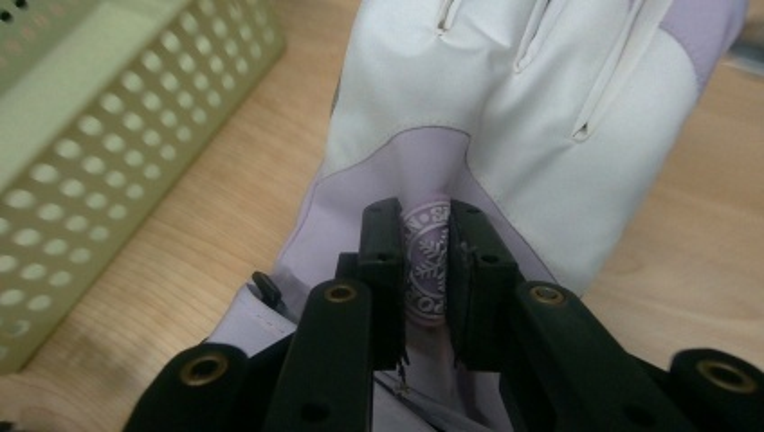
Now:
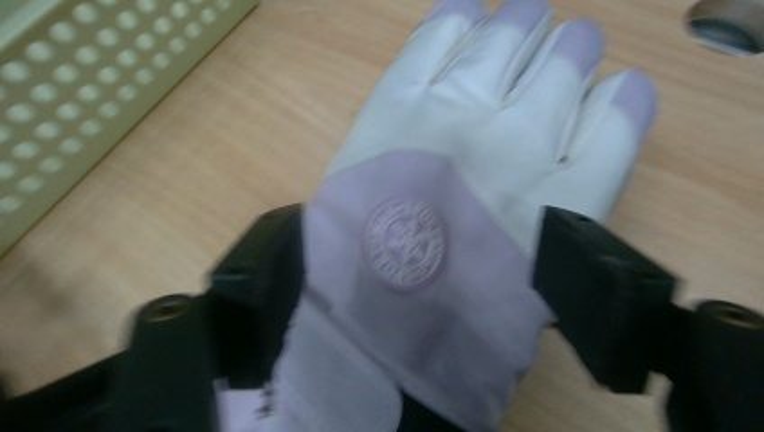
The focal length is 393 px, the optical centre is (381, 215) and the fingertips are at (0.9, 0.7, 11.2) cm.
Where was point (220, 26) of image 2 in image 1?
[251, 74]
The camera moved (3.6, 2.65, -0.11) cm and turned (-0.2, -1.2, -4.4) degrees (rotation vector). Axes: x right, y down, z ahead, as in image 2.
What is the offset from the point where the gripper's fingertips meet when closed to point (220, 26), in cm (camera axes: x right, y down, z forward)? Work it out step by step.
Same point in image 1: (251, 74)
Lens distortion: small
Corrected for the turn = (251, 74) rotated by (0.2, 1.2, 4.4) degrees = (271, 64)
Parallax in x = 271 - 220 = 51 px
Pixels from centre = 271 - 381 = -110 px
Depth = (focal length * move right - pixels from centre * move ahead) / parallax = (393 * 3.6 - (-110) * (-0.11)) / 51 = (1414.8 - 12.1) / 51 = 1402.7 / 51 = 27.5 cm
Right of the camera: about -11.3 cm
Down from the camera: about -13.4 cm
From the fingertips = (right, down, depth) - fingertips = (-11.3, -13.4, 27.5) - (0.9, 0.7, 11.2) = (-12.2, -14.1, 16.3) cm
Would closing now pinch that exact spot? no
